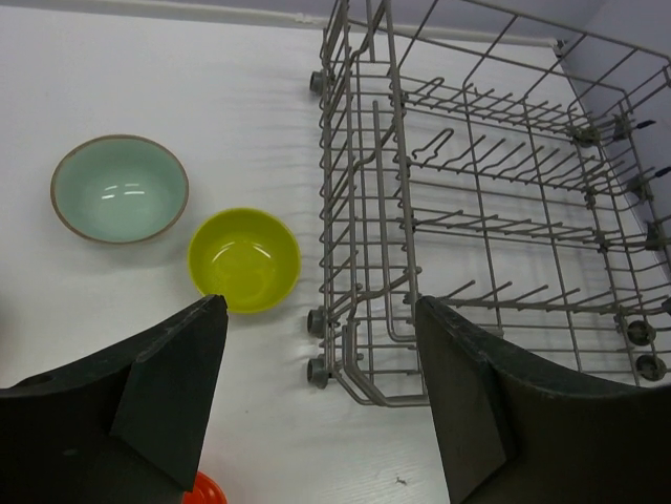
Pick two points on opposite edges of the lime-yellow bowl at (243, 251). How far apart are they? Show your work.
Real span ≈ 11.2 cm
Opposite edges: (198, 230), (291, 289)
Span in the image = √((291 − 198)² + (289 − 230)²) = 110 px
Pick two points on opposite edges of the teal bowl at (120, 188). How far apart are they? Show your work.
Real span ≈ 10.9 cm
Opposite edges: (119, 134), (119, 243)
Span in the image = 243 − 134 = 109 px
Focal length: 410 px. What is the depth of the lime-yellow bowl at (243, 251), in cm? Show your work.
Depth = focal length × real span ÷ span in the image = 410 × 11.2 ÷ 110 = 41.7 cm
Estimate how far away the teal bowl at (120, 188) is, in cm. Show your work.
Depth = focal length × real span ÷ span in the image = 410 × 10.9 ÷ 109 = 41.0 cm
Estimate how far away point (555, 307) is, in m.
0.524
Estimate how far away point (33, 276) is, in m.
0.397
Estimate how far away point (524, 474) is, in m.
0.069
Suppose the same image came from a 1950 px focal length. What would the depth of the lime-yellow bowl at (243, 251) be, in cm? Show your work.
Depth = focal length × real span ÷ span in the image = 1950 × 11.2 ÷ 110 = 198.5 cm
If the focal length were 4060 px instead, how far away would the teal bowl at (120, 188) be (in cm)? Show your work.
Depth = focal length × real span ÷ span in the image = 4060 × 10.9 ÷ 109 = 406.0 cm
